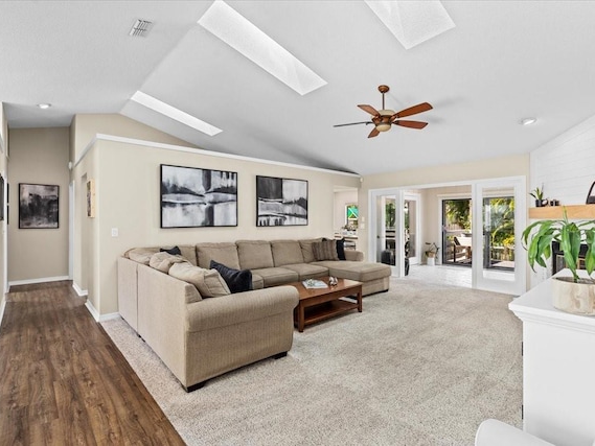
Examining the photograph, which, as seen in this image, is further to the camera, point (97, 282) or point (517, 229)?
point (517, 229)

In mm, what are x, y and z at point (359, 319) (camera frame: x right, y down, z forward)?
(778, 1204, 4140)

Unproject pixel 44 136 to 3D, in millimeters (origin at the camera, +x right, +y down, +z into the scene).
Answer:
(-5052, -1739, 6916)

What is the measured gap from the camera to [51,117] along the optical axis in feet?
19.9

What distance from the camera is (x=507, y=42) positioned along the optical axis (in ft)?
9.51

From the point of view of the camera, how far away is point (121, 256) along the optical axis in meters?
4.40

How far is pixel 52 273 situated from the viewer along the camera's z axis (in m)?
7.03

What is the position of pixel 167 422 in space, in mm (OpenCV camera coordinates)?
(-812, 1256, 2136)

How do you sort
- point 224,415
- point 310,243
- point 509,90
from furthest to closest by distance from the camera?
point 310,243 > point 509,90 > point 224,415

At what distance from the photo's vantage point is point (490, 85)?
3566mm

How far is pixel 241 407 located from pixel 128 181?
3411 millimetres

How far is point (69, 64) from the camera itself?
392cm

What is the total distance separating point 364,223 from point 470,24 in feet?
17.2

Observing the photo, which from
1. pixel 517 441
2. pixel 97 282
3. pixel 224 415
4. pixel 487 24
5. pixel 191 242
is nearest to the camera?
pixel 517 441

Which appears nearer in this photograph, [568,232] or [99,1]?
[568,232]

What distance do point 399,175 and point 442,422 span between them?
5623mm

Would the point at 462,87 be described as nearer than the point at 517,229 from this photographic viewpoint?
Yes

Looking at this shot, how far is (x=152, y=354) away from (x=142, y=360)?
0.14 metres

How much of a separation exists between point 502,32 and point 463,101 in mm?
1228

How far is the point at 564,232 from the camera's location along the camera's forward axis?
1.12 metres

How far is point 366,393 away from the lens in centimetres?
241

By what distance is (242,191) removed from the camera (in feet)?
18.8

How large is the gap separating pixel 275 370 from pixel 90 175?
12.4ft
